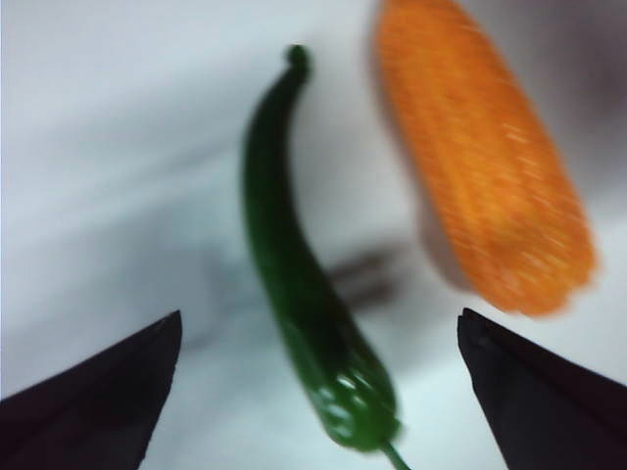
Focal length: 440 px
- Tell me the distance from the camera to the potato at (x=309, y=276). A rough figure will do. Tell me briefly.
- I can't tell, because I don't see any potato.
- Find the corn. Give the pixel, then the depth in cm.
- (x=485, y=167), 16 cm
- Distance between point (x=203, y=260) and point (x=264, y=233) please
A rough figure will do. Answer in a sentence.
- Measured point to point, point (x=203, y=260) and point (x=264, y=233) are 5 cm apart.
